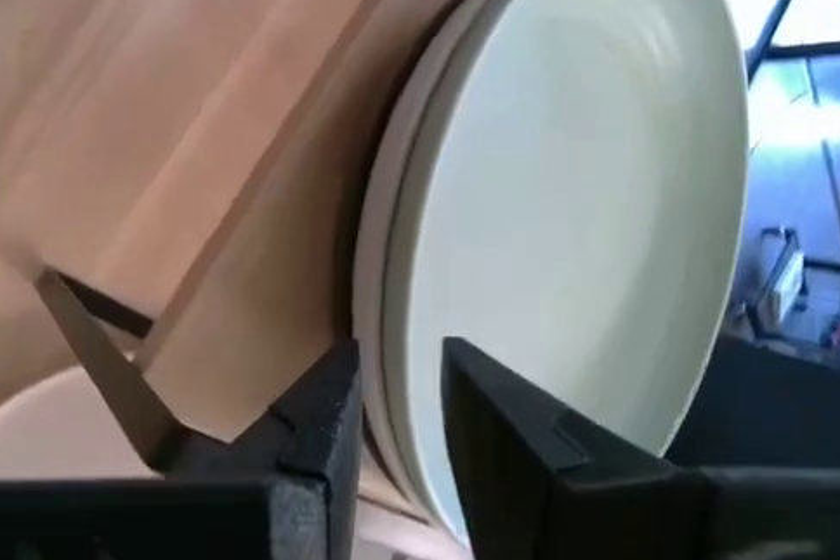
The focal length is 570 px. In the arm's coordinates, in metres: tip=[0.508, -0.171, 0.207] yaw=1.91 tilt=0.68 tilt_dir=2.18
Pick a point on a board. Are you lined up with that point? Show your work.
Board: at (294, 229)
Where the gripper would land if lowered straight down: (266, 303)
Offset right in the image ≈ 0.010 m
Offset up in the image ≈ 0.020 m
Image right, in the arm's axes = (cos(yaw), sin(yaw)) = (cos(1.91), sin(1.91)) = (-0.333, 0.943)
Image up, in the arm's axes = (-sin(yaw), cos(yaw)) = (-0.943, -0.333)
Move = offset right × image right + offset up × image up = 0.010 × (-0.333, 0.943) + 0.020 × (-0.943, -0.333) = (-0.022, 0.003) m
New position = tip + move = (0.508, -0.171) + (-0.022, 0.003) = (0.486, -0.168) m
Length of the move = √((-0.022)² + 0.003²) = 0.022 m
Lined up (within 0.02 m)? 0.022 ≥ 0.02, so no
